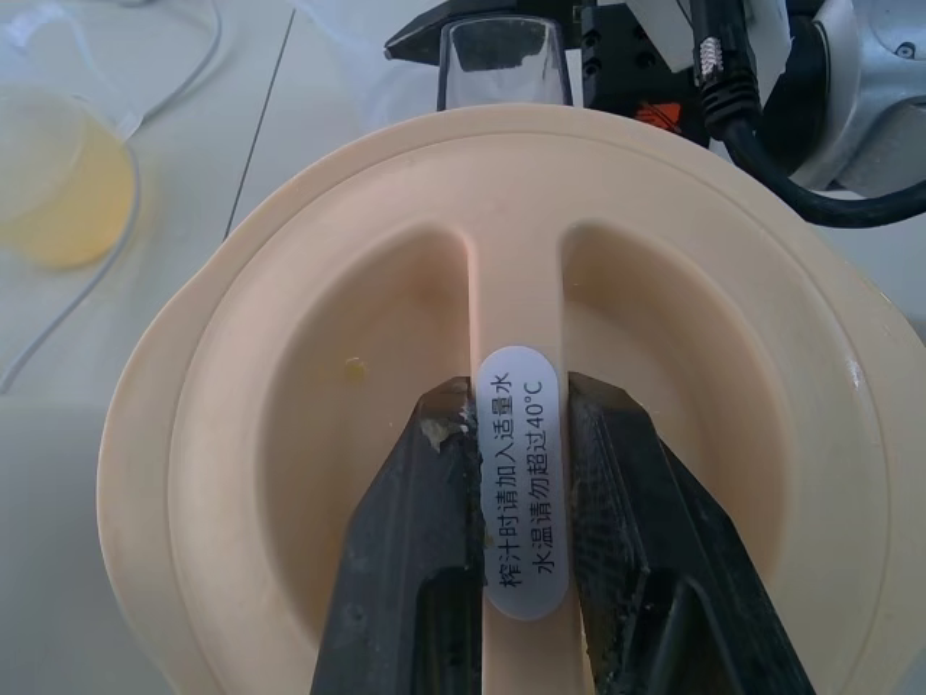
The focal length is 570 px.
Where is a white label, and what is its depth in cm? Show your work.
Pixel: (517, 478)
Edge pixels: (515, 346), (529, 621)
Span in the image = √((529 - 515)² + (621 - 346)²) = 275 px
Real span ≈ 4.2 cm
Depth = focal length × real span / span in the image = 570 × 4.2 / 275 = 8.7 cm
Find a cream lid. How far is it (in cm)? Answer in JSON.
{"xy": [492, 377], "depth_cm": 9.2}
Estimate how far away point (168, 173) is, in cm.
34.6
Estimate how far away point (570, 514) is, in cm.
8.5
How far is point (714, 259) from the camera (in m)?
0.10
